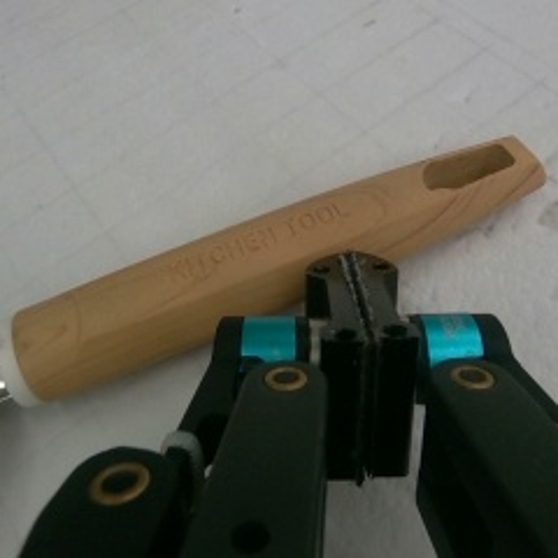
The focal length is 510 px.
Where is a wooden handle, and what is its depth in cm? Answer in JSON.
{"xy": [145, 312], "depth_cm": 10.4}
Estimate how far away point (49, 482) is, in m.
0.102
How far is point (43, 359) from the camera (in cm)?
10.1
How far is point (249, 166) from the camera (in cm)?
13.5
